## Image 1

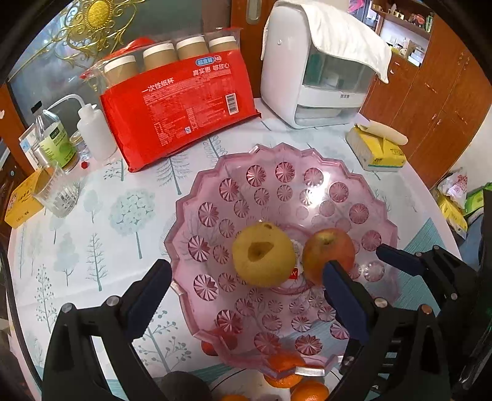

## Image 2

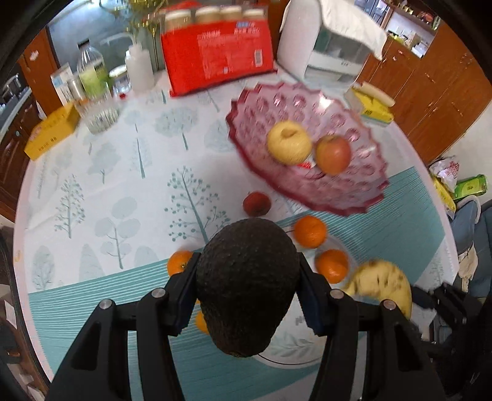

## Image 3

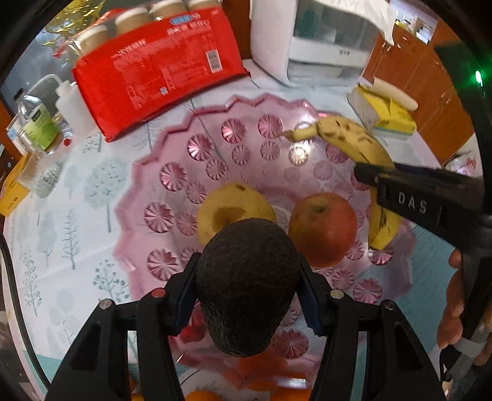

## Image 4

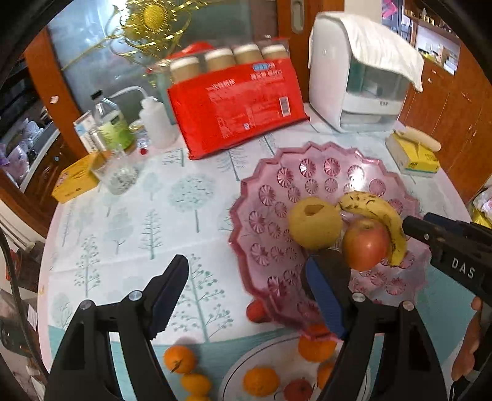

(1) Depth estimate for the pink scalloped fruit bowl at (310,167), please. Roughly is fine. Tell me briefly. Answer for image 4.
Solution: The depth is 28 cm.
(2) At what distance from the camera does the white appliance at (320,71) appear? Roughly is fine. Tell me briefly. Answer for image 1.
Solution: It's 27 cm away.
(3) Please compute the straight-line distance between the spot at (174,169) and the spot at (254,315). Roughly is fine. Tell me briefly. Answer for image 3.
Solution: 15 cm
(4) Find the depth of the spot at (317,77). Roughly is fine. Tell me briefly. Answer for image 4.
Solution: The spot at (317,77) sits about 35 cm away.
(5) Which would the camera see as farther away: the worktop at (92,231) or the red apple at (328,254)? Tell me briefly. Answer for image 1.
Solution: The worktop is further.
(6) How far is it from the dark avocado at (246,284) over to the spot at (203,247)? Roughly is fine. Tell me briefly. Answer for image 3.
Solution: 11 cm
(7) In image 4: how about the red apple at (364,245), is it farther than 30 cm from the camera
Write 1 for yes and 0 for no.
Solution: 0
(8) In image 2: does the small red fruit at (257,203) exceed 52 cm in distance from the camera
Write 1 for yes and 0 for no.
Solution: 0
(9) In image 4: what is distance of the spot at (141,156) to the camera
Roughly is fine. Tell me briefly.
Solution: That's 41 cm.
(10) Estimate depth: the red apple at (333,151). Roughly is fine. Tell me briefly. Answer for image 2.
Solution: The depth is 26 cm.
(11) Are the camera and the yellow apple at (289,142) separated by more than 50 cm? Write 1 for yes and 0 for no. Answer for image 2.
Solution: 0
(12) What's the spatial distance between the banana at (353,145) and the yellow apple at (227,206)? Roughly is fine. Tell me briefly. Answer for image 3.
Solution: My estimate is 13 cm.
